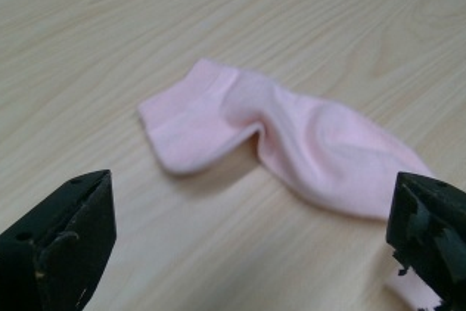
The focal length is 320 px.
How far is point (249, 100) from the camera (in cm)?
20.9
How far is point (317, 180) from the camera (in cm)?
17.0
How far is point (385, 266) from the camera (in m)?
0.166
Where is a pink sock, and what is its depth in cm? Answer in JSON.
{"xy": [334, 156], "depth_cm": 17.5}
